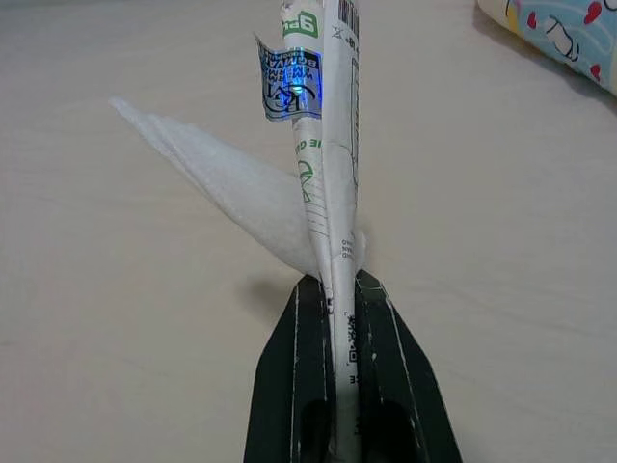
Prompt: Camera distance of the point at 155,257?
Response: 11.4 inches.

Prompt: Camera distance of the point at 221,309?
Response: 9.6 inches.

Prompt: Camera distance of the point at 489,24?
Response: 20.5 inches.

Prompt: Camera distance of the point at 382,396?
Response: 2.5 inches.

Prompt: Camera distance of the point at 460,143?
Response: 13.1 inches.

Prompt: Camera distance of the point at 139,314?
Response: 9.9 inches.

